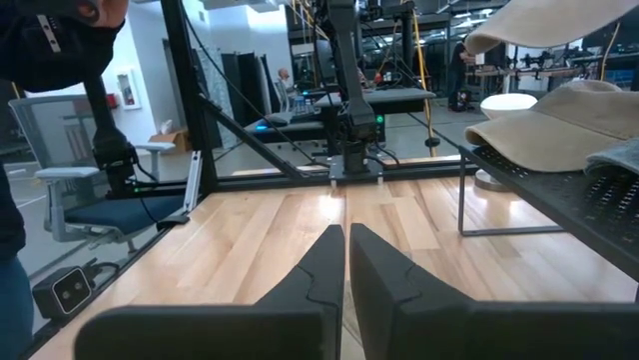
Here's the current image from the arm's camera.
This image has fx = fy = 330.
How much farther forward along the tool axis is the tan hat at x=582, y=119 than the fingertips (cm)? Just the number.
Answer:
22.3
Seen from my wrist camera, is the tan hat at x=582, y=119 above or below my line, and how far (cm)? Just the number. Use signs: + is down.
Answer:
-0.4
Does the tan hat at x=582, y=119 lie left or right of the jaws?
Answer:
right
